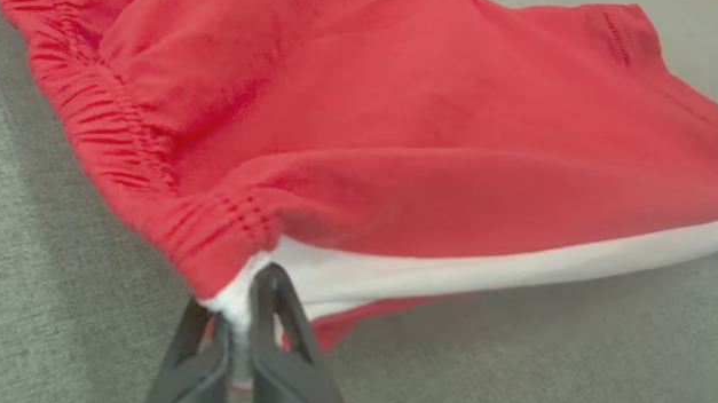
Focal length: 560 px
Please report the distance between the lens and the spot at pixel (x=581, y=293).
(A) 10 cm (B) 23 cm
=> B
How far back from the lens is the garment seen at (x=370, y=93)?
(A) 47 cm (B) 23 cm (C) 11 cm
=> B
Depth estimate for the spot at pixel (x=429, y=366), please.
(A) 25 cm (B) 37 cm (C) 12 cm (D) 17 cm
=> D
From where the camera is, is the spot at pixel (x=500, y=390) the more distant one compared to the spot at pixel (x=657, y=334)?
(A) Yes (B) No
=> B
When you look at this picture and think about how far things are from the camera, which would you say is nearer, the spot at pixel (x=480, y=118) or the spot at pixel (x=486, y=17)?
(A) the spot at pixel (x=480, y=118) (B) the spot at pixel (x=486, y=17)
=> A
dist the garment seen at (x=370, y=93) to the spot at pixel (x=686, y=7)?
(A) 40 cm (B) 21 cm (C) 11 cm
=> A
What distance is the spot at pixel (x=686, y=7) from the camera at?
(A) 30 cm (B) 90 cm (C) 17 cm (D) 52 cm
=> D
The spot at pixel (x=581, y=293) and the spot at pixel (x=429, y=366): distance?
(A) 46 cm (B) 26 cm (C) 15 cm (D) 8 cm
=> D
